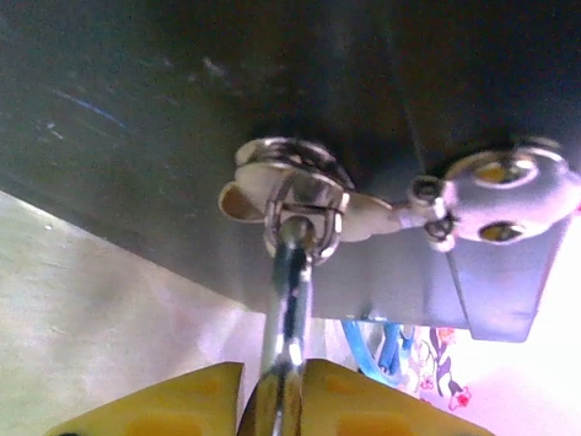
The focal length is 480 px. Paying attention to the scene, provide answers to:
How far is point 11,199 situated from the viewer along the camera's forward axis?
8.2 cm

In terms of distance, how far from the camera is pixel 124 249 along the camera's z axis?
108 mm

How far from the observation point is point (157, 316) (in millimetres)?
120

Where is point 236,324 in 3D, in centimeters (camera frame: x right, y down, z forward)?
(-1.8, 3.5, 15.8)

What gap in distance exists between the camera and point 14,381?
82mm

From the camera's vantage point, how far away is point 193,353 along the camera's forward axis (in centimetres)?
13.5

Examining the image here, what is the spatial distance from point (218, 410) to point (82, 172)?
0.04m

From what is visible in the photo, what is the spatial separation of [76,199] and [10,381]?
3.4 centimetres

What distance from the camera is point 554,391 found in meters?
0.57

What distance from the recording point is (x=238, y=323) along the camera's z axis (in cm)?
15.9

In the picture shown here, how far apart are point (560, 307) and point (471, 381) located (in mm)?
136

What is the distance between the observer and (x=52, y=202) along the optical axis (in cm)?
8.4

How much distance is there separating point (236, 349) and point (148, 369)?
46mm

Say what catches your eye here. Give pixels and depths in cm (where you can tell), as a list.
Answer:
- hasp [292, 192]
- padlock [286, 281]: 6.7 cm

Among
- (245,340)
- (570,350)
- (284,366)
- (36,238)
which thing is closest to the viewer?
(284,366)

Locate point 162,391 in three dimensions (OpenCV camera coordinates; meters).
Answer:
(-0.020, 0.028, 0.076)

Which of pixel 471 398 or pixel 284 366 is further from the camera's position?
pixel 471 398

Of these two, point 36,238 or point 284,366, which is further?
point 36,238
